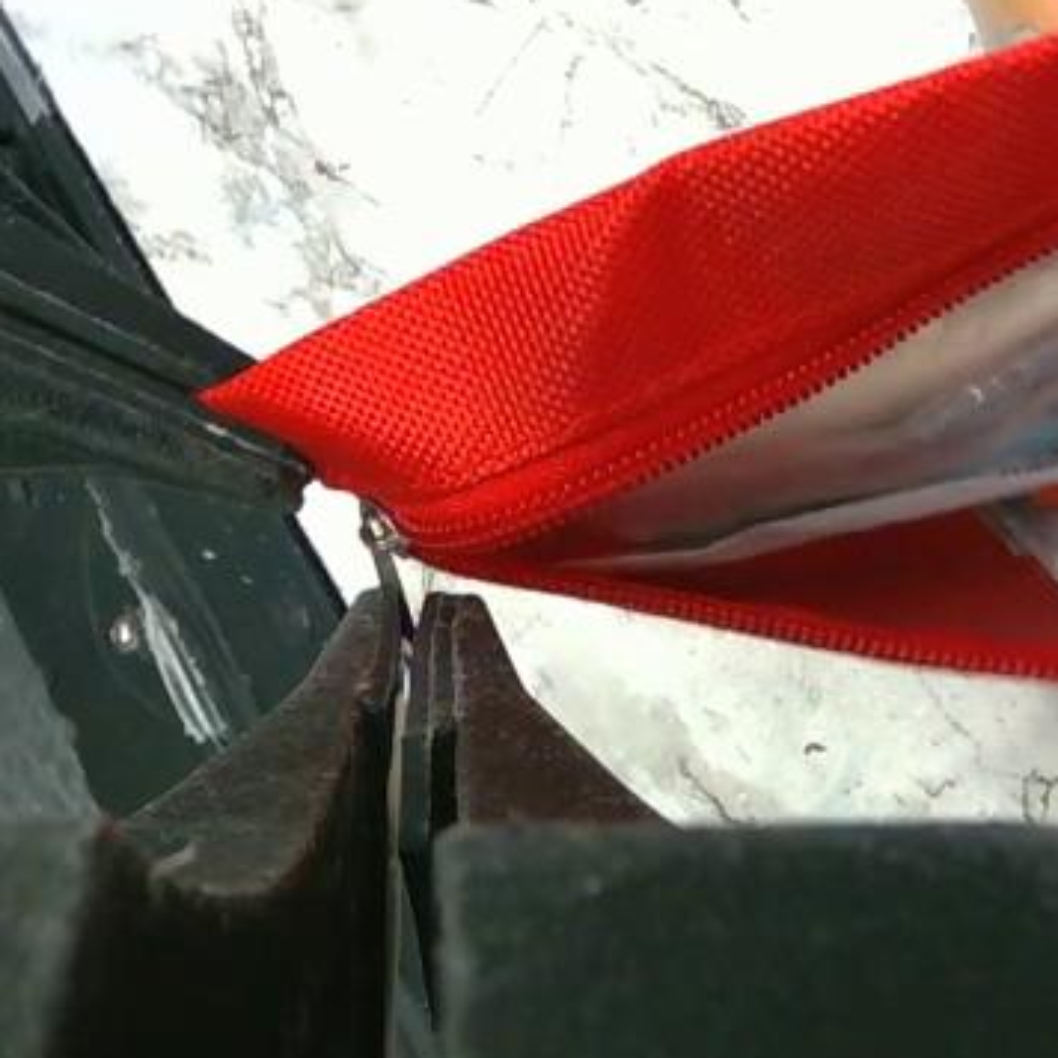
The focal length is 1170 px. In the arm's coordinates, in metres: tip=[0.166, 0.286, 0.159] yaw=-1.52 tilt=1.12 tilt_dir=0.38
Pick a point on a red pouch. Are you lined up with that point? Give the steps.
Red pouch: pixel (545, 372)
Spot straight below the gripper: (791, 616)
Offset right in the picture ≈ 0.031 m, ignoring height (the point only appears left of the landing spot because of the viewpoint)
Offset up in the picture ≈ 0.022 m
Picture right, in the arm's axes = (cos(yaw), sin(yaw)) = (cos(-1.52), sin(-1.52)) = (0.051, -0.999)
Picture up, in the arm's axes = (-sin(yaw), cos(yaw)) = (0.999, 0.051)
Move = offset right · picture right + offset up · picture up = 0.031 · (0.051, -0.999) + 0.022 · (0.999, 0.051) = (0.024, -0.030) m
New position = tip + move = (0.166, 0.286) + (0.024, -0.030) = (0.190, 0.256) m
Length of the move = √(0.024² + (-0.030)²) = 0.038 m
Lined up (within 0.02 m)? 0.038 ≥ 0.02, so no
